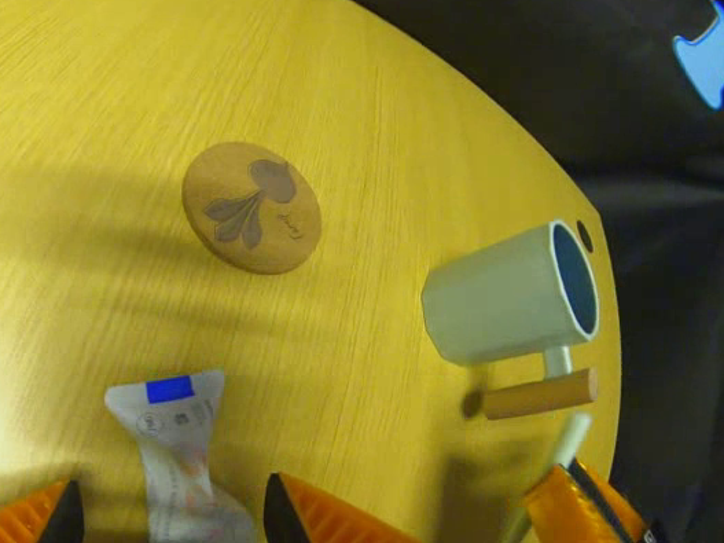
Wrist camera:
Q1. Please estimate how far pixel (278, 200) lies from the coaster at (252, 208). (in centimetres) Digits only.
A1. 2.2

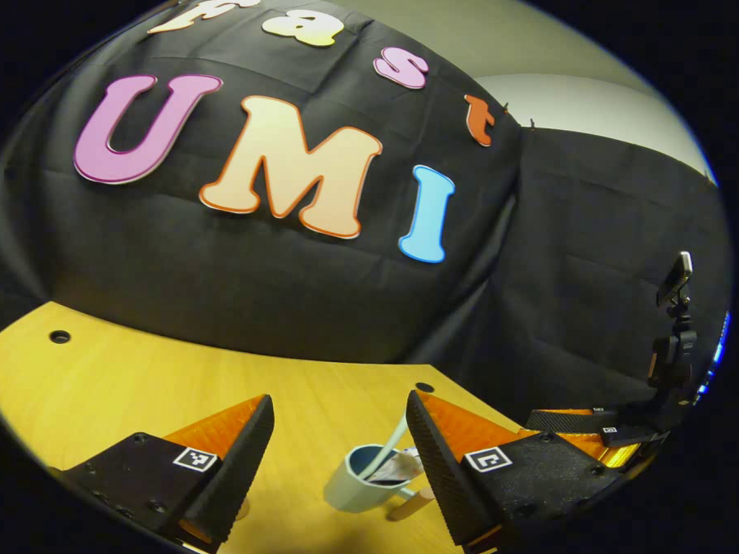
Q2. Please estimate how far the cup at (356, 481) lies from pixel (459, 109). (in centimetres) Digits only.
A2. 101.3

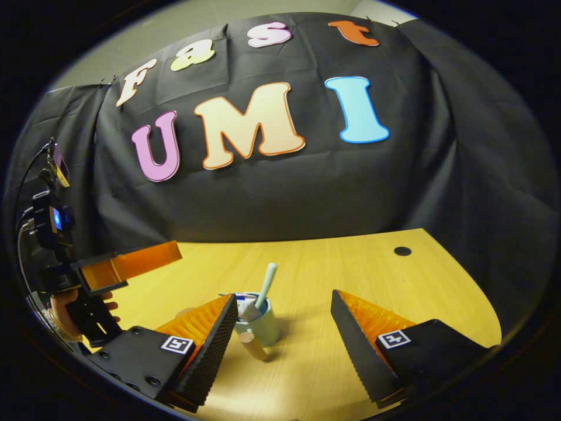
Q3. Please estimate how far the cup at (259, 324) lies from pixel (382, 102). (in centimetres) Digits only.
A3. 72.5

